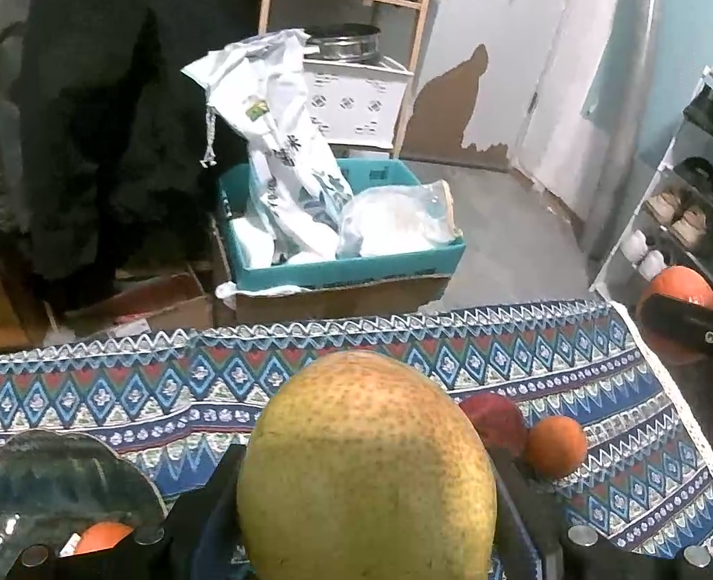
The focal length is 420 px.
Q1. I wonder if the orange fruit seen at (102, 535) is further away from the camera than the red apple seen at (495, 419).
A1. no

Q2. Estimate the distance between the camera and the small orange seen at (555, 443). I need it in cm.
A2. 33.3 cm

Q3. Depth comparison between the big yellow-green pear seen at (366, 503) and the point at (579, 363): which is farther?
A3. the point at (579, 363)

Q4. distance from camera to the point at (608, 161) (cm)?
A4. 133.1 cm

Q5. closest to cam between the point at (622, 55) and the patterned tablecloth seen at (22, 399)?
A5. the patterned tablecloth seen at (22, 399)

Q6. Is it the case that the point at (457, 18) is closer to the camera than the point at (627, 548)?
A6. no

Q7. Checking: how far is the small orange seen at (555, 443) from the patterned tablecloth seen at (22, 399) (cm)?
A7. 50.5 cm

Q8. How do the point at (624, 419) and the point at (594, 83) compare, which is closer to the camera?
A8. the point at (624, 419)

